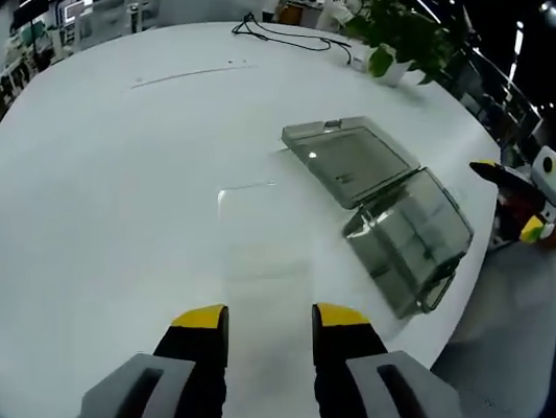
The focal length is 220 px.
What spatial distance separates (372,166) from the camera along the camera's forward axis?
241 mm

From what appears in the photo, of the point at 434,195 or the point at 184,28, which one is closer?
the point at 434,195

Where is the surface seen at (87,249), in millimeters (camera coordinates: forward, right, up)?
(141, -172, -37)

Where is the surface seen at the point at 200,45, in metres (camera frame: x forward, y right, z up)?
(0.444, -0.201, 0.439)

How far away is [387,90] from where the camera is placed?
52.3 centimetres

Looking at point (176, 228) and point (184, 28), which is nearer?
point (176, 228)

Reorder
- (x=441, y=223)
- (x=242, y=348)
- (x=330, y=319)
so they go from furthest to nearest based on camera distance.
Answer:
(x=441, y=223)
(x=242, y=348)
(x=330, y=319)

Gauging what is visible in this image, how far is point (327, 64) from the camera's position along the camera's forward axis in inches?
20.16

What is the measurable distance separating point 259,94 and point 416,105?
54.1cm

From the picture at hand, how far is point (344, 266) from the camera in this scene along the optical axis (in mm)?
192

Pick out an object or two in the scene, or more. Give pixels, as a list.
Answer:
- faint clear strip [260,233]

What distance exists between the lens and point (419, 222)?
9.73 inches

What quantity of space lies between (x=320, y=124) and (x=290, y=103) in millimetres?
103

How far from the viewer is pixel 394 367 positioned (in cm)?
5.2

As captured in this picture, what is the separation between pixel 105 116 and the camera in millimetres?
234

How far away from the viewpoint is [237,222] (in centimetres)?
19.3

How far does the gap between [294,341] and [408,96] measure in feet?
2.48

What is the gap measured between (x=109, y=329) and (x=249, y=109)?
31.3 cm
